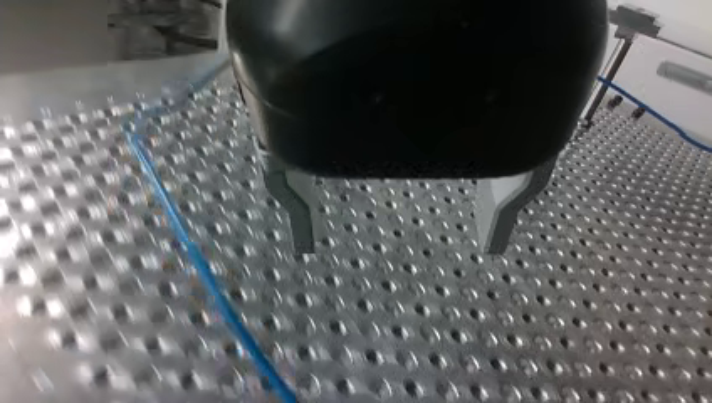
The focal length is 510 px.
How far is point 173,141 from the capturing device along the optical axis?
0.993 ft

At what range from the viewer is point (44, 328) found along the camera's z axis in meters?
0.185

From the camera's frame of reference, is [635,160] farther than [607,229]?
Yes

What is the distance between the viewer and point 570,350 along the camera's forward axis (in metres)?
0.244

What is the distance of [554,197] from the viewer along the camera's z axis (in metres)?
0.369

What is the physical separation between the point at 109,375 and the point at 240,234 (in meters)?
0.093

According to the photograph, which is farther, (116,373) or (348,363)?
(348,363)

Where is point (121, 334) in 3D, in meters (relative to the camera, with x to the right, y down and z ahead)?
(-0.089, 0.044, 0.190)

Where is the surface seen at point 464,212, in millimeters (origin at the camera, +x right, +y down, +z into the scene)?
(64, -3, 320)

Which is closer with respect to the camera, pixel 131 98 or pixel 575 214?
pixel 131 98

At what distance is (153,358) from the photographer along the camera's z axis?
186mm

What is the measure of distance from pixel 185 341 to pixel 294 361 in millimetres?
42

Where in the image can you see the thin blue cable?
[193,252]

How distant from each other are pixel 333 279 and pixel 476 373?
0.077m

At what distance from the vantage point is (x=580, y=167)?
0.428 m

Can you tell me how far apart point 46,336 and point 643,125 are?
1.951 ft

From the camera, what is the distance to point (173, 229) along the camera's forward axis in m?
0.242

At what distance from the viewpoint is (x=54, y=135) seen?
278mm
